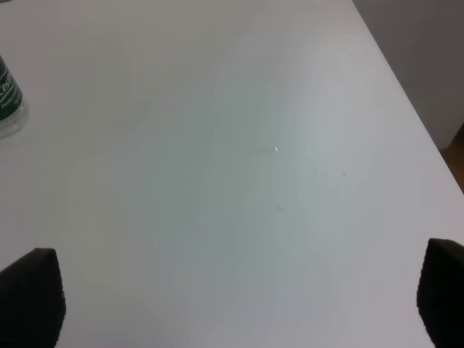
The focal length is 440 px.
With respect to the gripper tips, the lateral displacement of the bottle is 22.4 centimetres to the left.
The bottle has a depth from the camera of 45.0 centimetres.
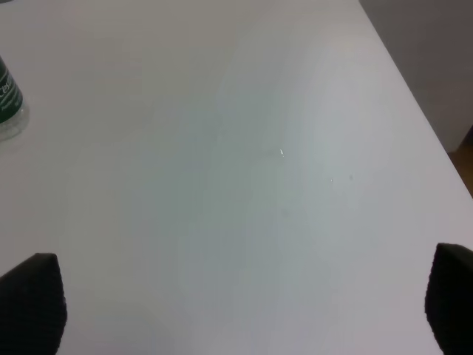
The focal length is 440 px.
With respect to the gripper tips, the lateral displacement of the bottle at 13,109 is 22.5 centimetres to the left.
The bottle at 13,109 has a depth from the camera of 45.0 centimetres.
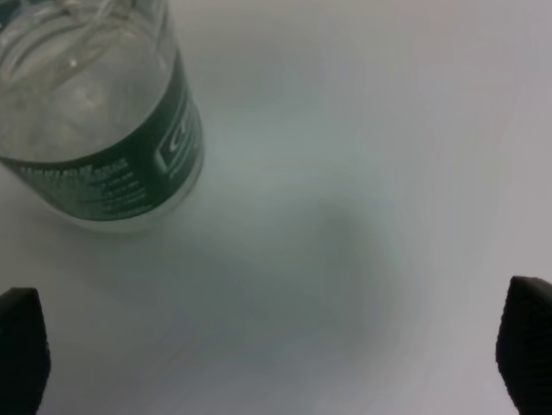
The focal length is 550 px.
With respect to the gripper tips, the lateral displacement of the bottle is 3.3 centimetres to the left.
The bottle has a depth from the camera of 11.7 centimetres.
